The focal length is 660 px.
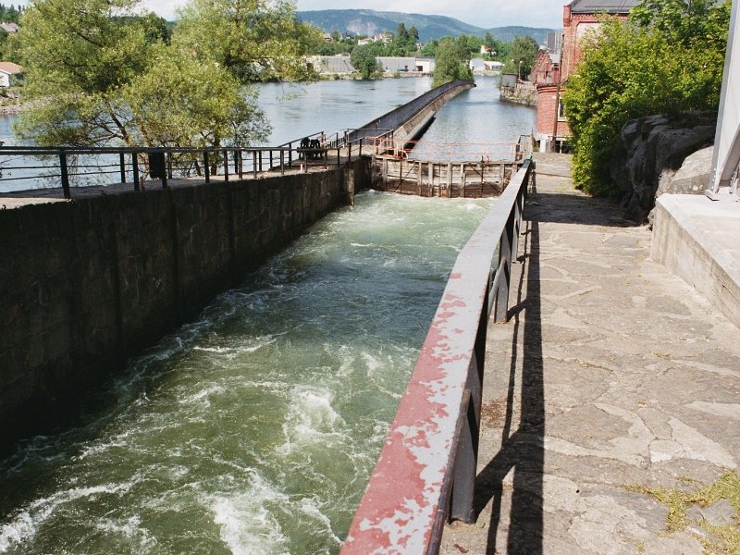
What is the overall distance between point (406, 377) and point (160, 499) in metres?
4.85

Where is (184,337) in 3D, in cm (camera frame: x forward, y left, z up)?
(1488, 418, -134)

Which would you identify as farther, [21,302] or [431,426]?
[21,302]

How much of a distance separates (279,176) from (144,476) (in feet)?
50.5

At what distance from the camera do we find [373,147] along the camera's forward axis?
40.9 m

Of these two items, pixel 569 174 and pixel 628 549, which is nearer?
pixel 628 549

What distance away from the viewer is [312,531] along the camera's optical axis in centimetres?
815

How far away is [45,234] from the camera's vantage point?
1100 centimetres

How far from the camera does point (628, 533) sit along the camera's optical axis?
2.81 metres

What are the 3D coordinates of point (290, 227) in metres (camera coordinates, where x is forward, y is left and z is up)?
(24.44, 2.93, 1.87)

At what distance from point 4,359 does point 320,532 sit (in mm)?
5739

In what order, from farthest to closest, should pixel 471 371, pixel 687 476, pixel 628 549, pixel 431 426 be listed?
pixel 687 476
pixel 628 549
pixel 471 371
pixel 431 426

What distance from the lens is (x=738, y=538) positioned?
8.94 ft

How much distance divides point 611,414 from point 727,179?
6477 millimetres

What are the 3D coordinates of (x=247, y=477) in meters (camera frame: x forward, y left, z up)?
(9.26, 1.72, -2.81)

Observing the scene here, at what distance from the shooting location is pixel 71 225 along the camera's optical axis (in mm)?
11655

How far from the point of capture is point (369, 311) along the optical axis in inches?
627

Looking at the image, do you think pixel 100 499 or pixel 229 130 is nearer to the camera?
pixel 100 499

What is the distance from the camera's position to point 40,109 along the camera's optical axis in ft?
86.1

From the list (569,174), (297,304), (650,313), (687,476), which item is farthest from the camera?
(569,174)

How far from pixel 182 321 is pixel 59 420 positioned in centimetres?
497

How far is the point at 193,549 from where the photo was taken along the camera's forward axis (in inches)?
312

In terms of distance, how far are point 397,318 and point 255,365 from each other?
3879 mm
